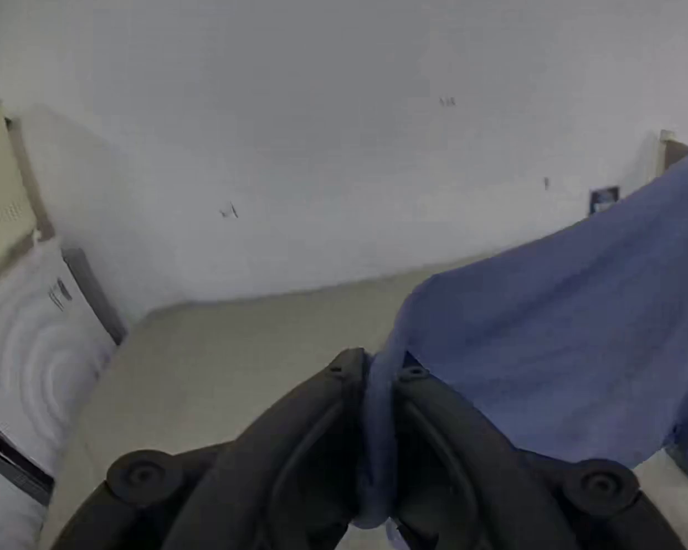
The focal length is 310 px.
**From where the camera is, is point (x=191, y=419) the more distant one compared to point (x=109, y=298)? Write 1 for yes and 0 for no.**
0

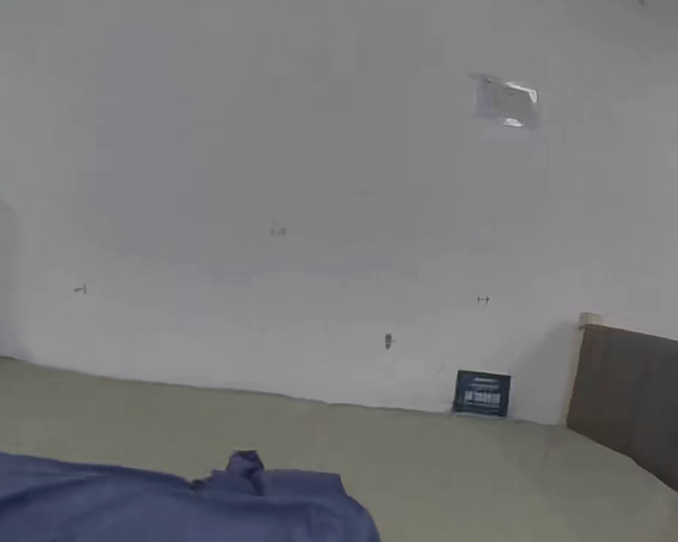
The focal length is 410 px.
**From where the camera is, is point (x=303, y=346) the more distant one compared to point (x=78, y=441)? Write 1 for yes and 0 for no.**
1

